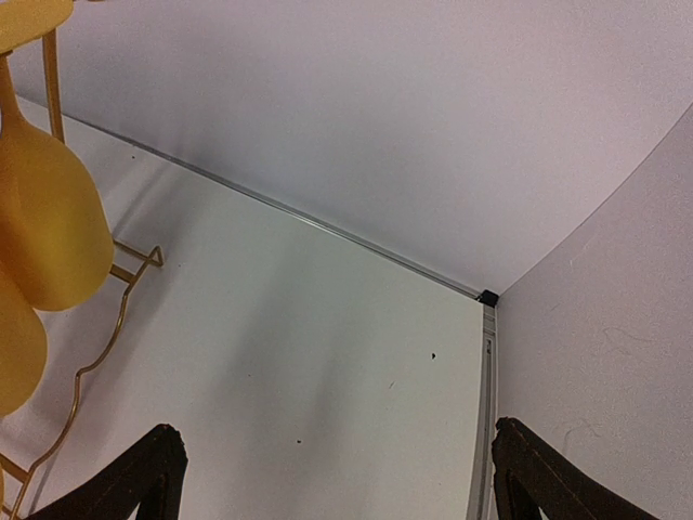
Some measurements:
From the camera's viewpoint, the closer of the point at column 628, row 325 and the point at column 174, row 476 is the point at column 174, row 476.
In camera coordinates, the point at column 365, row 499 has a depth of 0.34 m.
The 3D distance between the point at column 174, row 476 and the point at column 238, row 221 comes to 0.45 m.
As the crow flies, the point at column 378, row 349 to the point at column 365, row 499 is 0.19 m.
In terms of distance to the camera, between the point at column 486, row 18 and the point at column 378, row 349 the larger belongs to the point at column 378, row 349.
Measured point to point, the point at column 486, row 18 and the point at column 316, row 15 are 0.19 m apart.
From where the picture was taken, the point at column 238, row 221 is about 0.51 m away.
